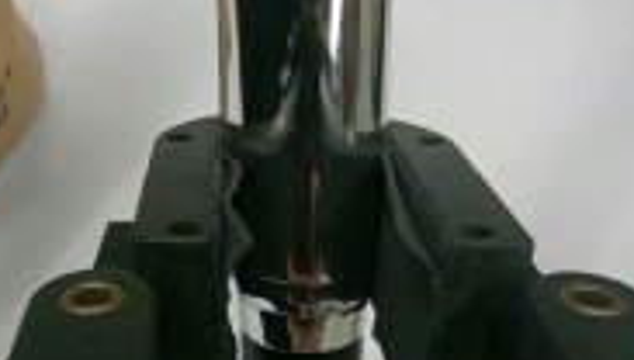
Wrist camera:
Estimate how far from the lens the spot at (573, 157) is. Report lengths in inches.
The depth is 10.2 in.
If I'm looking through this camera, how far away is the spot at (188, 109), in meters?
The camera is 0.244 m from the spot at (188, 109).
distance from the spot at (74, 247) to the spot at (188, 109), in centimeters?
~5.8 cm
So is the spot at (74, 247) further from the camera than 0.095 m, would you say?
yes
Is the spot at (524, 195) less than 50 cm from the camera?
yes
